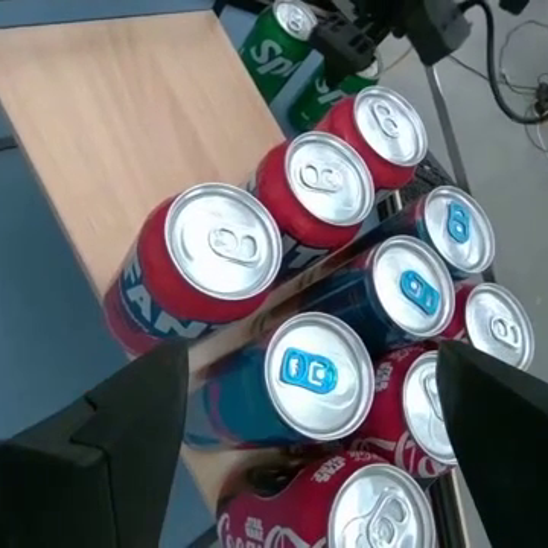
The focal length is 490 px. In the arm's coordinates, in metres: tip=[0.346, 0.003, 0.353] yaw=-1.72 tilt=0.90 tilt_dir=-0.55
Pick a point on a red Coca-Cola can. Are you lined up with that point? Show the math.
Red Coca-Cola can: at (350, 503)
Going straight down, the gripper lands at: (94, 466)
Offset right in the image ~ 0.062 m
Offset up in the image ~ -0.028 m
Image right, in the arm's axes = (cos(yaw), sin(yaw)) = (cos(-1.72), sin(-1.72)) = (-0.149, -0.989)
Image up, in the arm's axes = (-sin(yaw), cos(yaw)) = (0.989, -0.149)
Move = offset right * image right + offset up * image up = 0.062 * (-0.149, -0.989) + (-0.028) * (0.989, -0.149) = (-0.037, -0.057) m
Target = tip + move = (0.346, 0.003) + (-0.037, -0.057) = (0.309, -0.054) m
Length of the move = sqrt((-0.037)**2 + (-0.057)**2) = 0.068 m
Lined up (within 0.02 m)? 0.068 >= 0.02, so no
